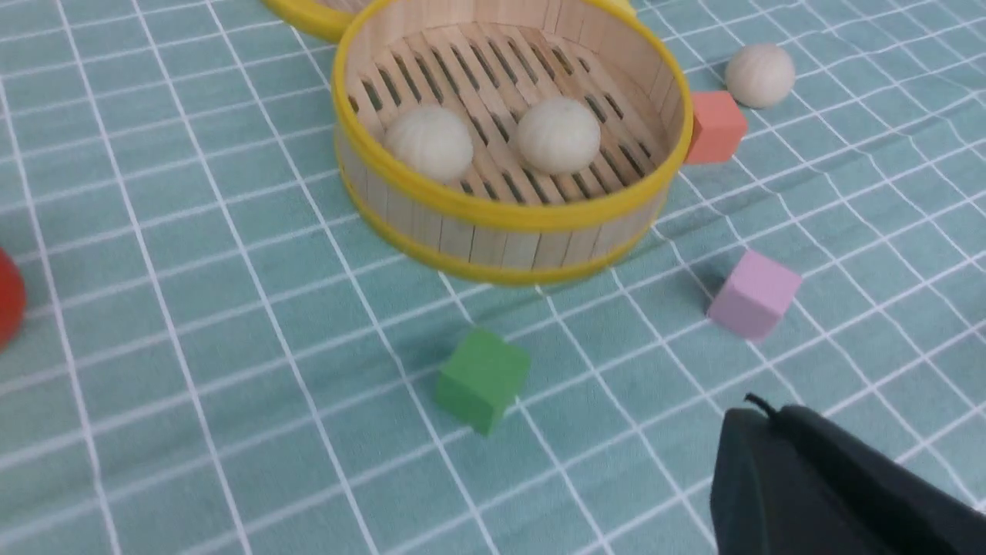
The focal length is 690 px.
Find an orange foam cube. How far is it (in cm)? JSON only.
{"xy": [717, 133], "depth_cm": 47.1}
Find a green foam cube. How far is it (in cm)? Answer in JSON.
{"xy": [484, 371], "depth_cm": 33.4}
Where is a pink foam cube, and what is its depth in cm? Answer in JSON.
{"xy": [755, 297], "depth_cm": 38.5}
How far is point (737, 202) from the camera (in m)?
0.471
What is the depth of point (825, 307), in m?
0.425
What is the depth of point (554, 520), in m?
0.329
